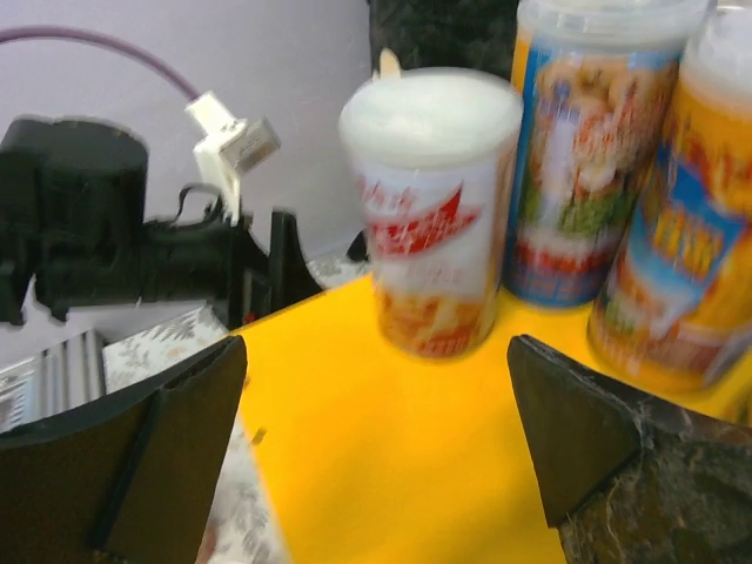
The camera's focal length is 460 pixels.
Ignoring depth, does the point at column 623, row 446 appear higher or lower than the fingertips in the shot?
The point at column 623, row 446 is lower in the shot.
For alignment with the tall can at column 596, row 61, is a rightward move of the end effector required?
Yes
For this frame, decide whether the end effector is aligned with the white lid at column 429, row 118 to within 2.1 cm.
No
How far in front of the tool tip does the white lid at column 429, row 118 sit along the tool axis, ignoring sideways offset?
Still 6.5 cm.
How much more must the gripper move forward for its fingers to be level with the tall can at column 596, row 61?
About 7.5 cm along the axis.
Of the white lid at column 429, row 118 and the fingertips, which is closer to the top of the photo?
The white lid at column 429, row 118 is nearer the top of the photo than the fingertips.
